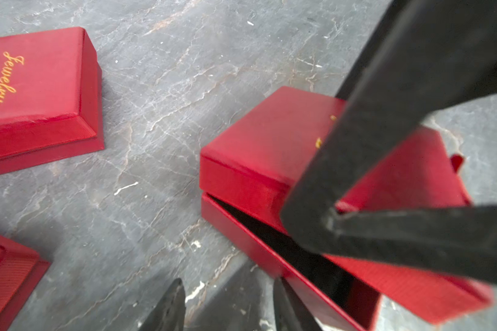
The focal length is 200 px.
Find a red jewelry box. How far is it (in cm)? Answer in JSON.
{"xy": [28, 107], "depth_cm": 11.2}
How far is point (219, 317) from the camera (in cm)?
10.4
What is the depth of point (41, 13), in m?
0.219
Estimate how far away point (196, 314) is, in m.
0.104
